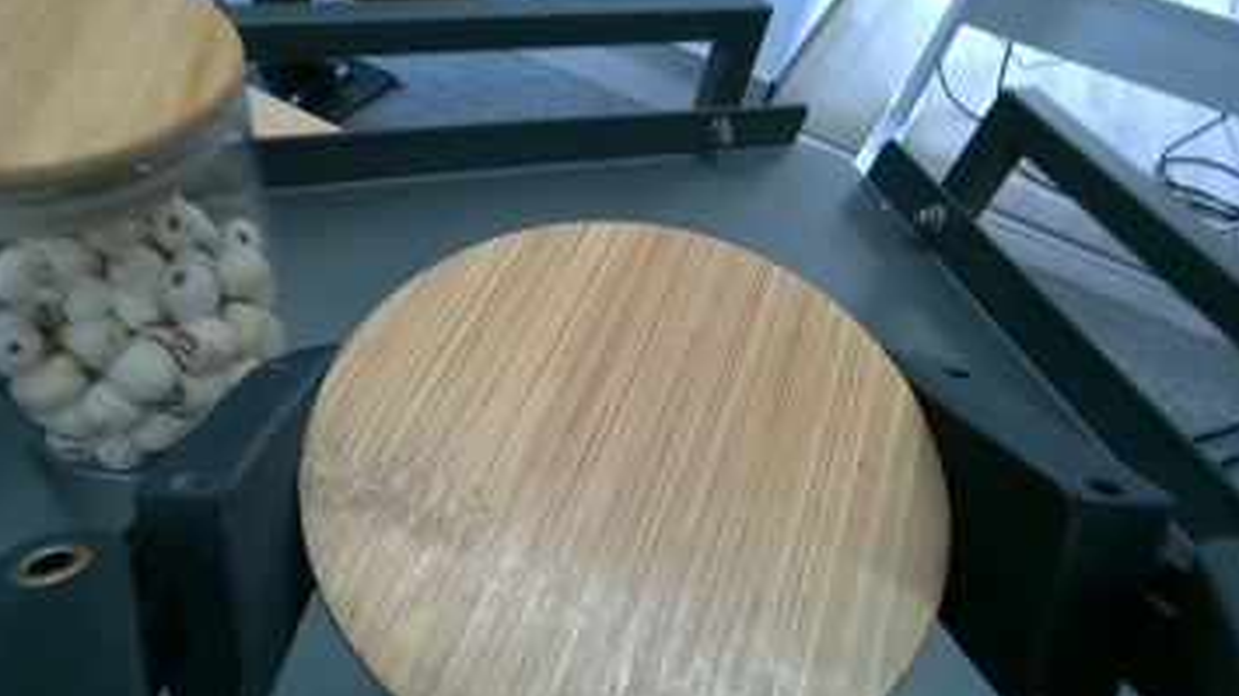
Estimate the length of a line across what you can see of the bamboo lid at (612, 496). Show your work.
Physical span ≈ 5.7 cm
Edges: (302, 496), (946, 496)
Span in pixels = 946 - 302 = 644 px
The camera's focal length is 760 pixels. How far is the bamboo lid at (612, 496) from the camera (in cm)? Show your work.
Distance from the camera = focal length · physical span / span in pixels = 760 · 5.7 / 644 = 6.7 cm
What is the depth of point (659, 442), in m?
0.069
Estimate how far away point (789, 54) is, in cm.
159.1
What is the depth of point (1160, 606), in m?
0.062
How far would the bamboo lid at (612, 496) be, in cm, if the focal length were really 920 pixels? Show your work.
Distance from the camera = focal length · physical span / span in pixels = 920 · 5.7 / 644 = 8.1 cm
